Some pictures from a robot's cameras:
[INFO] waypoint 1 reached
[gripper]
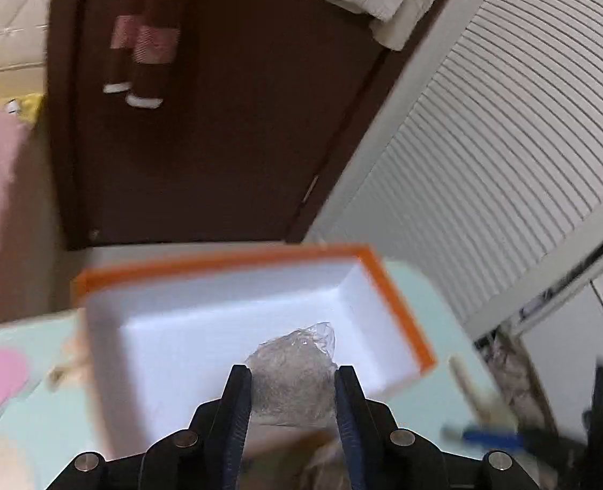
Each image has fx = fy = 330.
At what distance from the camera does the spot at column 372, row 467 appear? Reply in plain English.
From where the picture was taken, the spot at column 372, row 467 is about 6.6 centimeters away.
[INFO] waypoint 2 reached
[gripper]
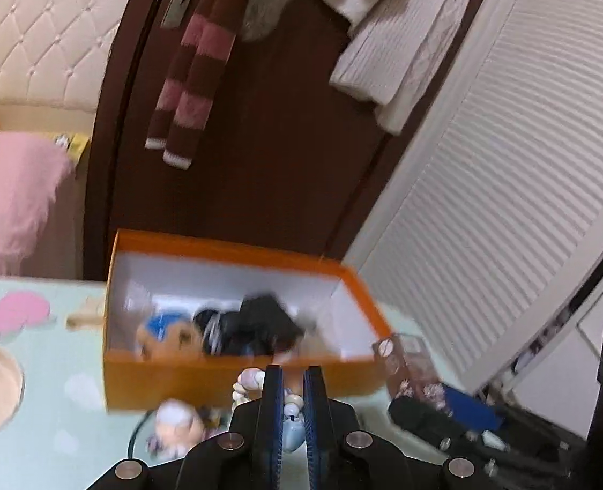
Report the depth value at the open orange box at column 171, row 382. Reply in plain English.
The open orange box at column 171, row 382 appears at a camera distance of 17.4 centimeters.
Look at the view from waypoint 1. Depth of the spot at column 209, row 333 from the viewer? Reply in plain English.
The photo places the spot at column 209, row 333 at a depth of 25.3 centimeters.
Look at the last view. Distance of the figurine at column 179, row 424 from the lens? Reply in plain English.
The estimated depth of the figurine at column 179, row 424 from the camera is 16.8 centimeters.
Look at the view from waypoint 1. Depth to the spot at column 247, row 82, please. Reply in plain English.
From the lens, the spot at column 247, row 82 is about 67.4 centimeters away.
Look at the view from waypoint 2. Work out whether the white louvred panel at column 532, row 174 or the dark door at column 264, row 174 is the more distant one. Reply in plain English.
Seen from the camera, of the white louvred panel at column 532, row 174 and the dark door at column 264, row 174 the further one is the dark door.
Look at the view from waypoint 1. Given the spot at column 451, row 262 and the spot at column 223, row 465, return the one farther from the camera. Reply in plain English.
Between the spot at column 451, row 262 and the spot at column 223, row 465, the greater distance from the camera belongs to the spot at column 451, row 262.
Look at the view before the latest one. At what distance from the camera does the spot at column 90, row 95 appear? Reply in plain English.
The camera is separated from the spot at column 90, row 95 by 54.9 centimeters.
